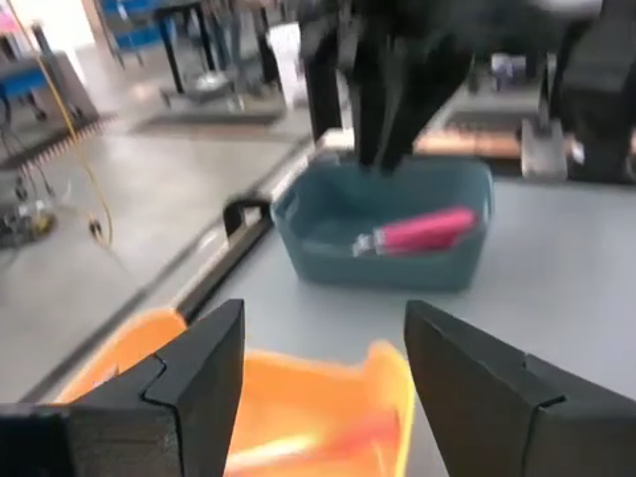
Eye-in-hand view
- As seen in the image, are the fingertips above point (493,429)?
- Yes.
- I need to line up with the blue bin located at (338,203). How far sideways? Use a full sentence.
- Lining my fingers up with the blue bin located at (338,203) takes a sideways move of 4.9 cm right.
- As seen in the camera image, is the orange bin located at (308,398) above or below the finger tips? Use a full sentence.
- In the camera image, the orange bin located at (308,398) is below the finger tips.
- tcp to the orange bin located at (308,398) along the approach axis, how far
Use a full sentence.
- The approach-axis offset between the TCP and the orange bin located at (308,398) is 14.8 cm.
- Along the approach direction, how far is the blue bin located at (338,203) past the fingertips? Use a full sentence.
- Moving straight along its axis, the tool tip reaches the level of the blue bin located at (338,203) after 40.1 cm.
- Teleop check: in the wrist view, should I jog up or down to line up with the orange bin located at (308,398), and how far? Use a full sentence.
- Looking through the wrist camera, the vertical separation between the gripper's forward line and the orange bin located at (308,398) is 15.0 cm down.
